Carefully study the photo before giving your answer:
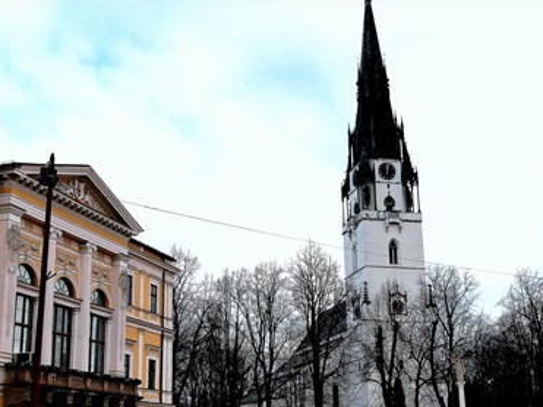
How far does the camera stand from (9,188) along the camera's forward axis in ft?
103

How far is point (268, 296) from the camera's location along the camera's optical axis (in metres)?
60.4

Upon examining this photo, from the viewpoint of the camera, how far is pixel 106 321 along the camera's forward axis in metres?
38.1

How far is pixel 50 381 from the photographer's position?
98.7 feet

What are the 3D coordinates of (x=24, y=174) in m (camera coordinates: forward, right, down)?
(31.68, -11.40, -1.33)

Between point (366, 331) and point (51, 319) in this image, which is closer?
point (51, 319)

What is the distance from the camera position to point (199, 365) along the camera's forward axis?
60.2 metres

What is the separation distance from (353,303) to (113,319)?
39944 millimetres

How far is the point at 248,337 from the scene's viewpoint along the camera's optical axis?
61.1 metres

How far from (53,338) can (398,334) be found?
37.4 m

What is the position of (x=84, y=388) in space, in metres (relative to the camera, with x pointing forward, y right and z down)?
(32.44, -8.87, 8.79)

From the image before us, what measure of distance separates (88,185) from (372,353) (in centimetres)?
3383

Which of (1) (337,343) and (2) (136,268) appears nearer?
(2) (136,268)

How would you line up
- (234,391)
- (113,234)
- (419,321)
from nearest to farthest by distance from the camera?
1. (113,234)
2. (234,391)
3. (419,321)

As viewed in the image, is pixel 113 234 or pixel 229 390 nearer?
pixel 113 234

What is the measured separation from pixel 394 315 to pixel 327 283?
34.7ft

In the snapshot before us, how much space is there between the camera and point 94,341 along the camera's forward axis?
37109 millimetres

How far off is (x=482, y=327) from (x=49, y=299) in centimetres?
4729

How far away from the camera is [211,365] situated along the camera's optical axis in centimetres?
6002

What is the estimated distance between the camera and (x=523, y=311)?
217ft

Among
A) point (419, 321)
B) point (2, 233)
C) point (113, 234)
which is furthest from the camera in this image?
point (419, 321)

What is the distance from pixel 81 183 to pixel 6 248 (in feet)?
21.0

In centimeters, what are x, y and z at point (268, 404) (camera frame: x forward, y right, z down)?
(5686, -24, 1636)
